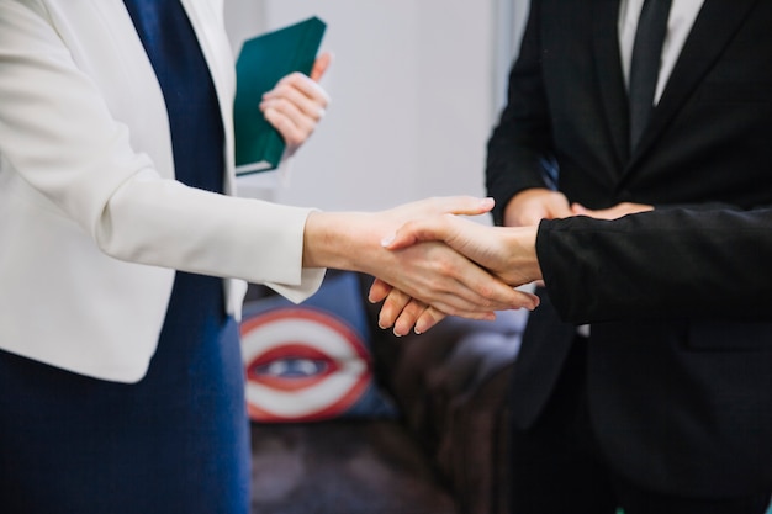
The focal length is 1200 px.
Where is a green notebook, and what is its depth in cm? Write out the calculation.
Location: (263, 79)
Edge pixels: (238, 174), (291, 25)
Span in the image = √((291 - 238)² + (174 - 25)²) = 158 px
Physical span ≈ 19.5 cm
Distance from the camera = focal length · physical span / span in the image = 1200 · 19.5 / 158 = 148.1 cm
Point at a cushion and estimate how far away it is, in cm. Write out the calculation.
Location: (311, 356)
Edge pixels: (271, 296), (350, 417)
Span in the image = √((350 - 271)² + (417 - 296)²) = 145 px
Physical span ≈ 29.2 cm
Distance from the camera = focal length · physical span / span in the image = 1200 · 29.2 / 145 = 241.7 cm
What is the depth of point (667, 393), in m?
1.37
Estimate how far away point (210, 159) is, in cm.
133.8
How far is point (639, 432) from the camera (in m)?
1.39
